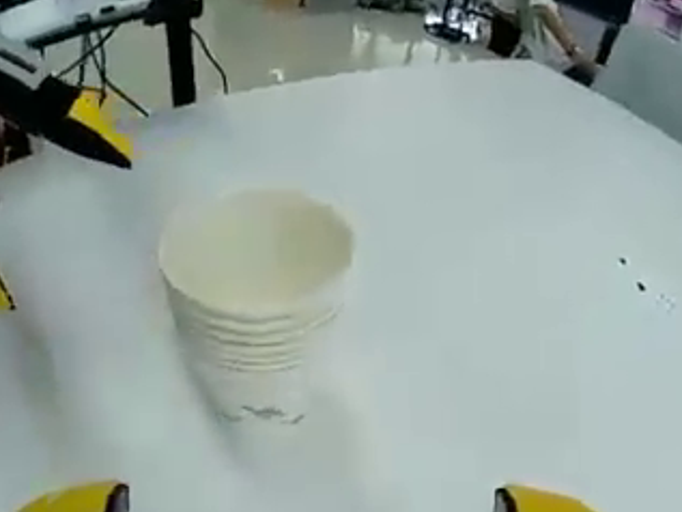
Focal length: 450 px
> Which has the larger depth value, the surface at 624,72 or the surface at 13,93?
The surface at 624,72.
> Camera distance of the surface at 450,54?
3468mm.
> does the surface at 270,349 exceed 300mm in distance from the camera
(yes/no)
No.
